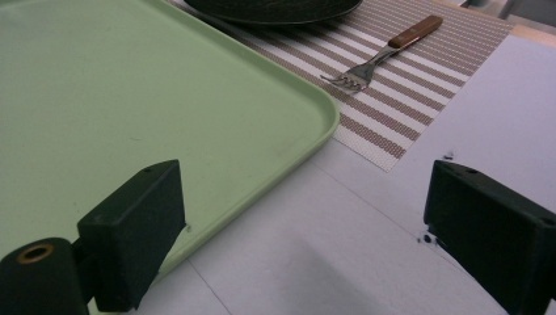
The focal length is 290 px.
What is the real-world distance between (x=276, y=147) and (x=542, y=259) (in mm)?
141

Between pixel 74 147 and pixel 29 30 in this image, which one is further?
pixel 29 30

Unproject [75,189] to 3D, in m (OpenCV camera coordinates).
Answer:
(-0.114, 0.018, 0.160)

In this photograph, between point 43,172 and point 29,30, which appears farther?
point 29,30

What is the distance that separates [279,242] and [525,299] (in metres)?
0.100

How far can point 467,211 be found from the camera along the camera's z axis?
77mm

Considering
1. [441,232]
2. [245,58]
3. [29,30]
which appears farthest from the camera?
[29,30]

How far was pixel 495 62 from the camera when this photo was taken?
0.272 m

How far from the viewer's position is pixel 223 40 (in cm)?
25.5

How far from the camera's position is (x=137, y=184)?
0.252 ft

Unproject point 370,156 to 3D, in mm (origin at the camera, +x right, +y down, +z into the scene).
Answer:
(61, -1, 186)

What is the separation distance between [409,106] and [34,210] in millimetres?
253

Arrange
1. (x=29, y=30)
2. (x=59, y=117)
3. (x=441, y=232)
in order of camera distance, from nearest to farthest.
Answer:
(x=441, y=232), (x=59, y=117), (x=29, y=30)

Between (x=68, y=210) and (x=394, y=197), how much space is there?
18.1 centimetres

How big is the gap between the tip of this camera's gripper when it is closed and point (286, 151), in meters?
0.073

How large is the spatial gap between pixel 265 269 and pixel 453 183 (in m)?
0.091

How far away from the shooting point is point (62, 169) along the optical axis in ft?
0.550

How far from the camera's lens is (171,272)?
134 mm

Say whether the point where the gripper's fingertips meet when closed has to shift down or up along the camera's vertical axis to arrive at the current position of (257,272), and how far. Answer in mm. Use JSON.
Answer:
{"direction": "down", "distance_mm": 46}

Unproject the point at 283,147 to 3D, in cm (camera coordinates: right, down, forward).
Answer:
(0.5, -0.7, 18.6)

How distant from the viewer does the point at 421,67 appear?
259 mm

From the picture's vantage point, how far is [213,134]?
0.626 feet

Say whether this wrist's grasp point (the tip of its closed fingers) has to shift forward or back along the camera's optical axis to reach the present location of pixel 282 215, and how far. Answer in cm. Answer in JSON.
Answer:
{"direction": "forward", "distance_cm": 4.3}

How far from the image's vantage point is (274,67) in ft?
0.744

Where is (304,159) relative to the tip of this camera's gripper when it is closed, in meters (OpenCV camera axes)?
(0.008, -0.008, 0.061)

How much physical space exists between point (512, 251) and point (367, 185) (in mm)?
107
